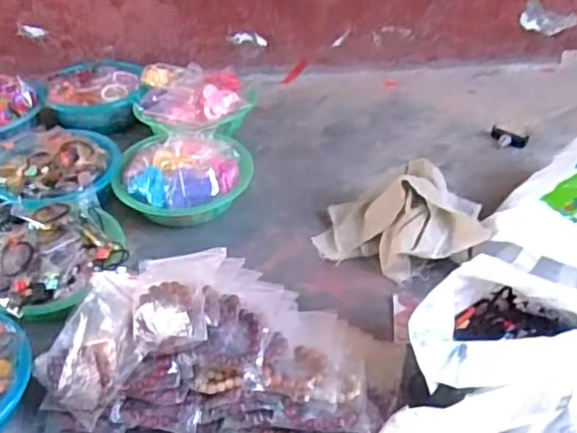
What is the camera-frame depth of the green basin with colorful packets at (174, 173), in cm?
107.0
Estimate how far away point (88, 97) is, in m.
1.240
